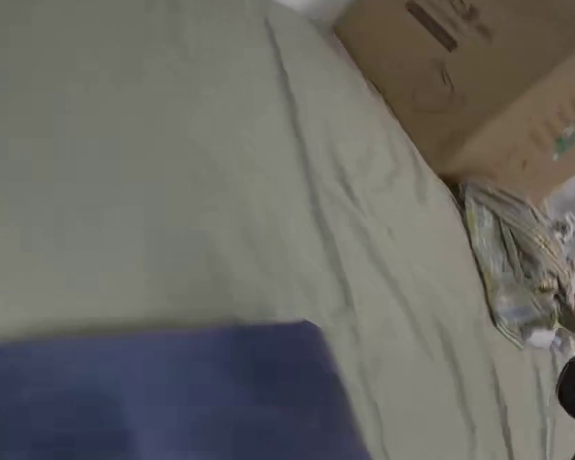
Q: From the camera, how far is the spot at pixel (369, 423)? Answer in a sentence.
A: The spot at pixel (369, 423) appears at a camera distance of 28.3 cm.
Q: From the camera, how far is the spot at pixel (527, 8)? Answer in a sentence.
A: The spot at pixel (527, 8) appears at a camera distance of 65.8 cm.
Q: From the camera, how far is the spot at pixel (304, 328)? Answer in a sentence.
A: The spot at pixel (304, 328) appears at a camera distance of 28.9 cm.
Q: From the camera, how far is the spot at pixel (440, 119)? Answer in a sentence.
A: The spot at pixel (440, 119) appears at a camera distance of 80.7 cm.
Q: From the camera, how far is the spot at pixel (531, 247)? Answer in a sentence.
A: The spot at pixel (531, 247) appears at a camera distance of 66.8 cm.
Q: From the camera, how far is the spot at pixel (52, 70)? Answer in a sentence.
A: The spot at pixel (52, 70) appears at a camera distance of 33.8 cm.
